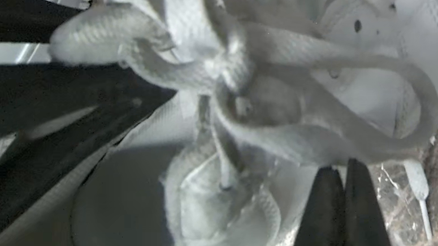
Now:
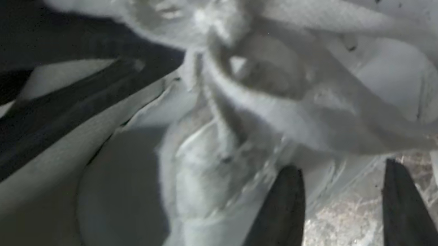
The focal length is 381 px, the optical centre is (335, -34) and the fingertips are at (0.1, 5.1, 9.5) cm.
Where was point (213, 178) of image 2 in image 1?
[215, 204]
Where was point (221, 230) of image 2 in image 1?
out of view
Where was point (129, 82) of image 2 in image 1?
[127, 117]
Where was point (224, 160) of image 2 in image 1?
[225, 189]
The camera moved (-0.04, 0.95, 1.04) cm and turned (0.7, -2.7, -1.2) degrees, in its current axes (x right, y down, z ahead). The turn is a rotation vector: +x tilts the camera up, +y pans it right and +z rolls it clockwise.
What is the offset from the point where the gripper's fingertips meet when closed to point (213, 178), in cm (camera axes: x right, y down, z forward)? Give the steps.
Same point in image 1: (215, 204)
Lens distortion: small, but non-square pixels can throw off triangulation
Depth by eye ~ 8.4 cm
Right of the camera ~ -2.7 cm
Down from the camera ~ 4.4 cm
Offset = (right, down, depth) - fingertips = (-2.7, 4.4, 8.4) - (0.1, 5.1, 9.5) = (-2.8, -0.7, -1.1) cm
Is that point where the fingertips would close? maybe
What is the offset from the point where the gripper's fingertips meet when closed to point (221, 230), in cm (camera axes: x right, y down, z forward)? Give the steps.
Same point in image 1: out of view, so can't triangulate
Depth by eye ~ 8.8 cm
Right of the camera ~ -2.6 cm
Down from the camera ~ 5.7 cm
Offset = (right, down, depth) - fingertips = (-2.6, 5.7, 8.8) - (0.1, 5.1, 9.5) = (-2.7, 0.6, -0.7) cm
Is that point where the fingertips would close? maybe
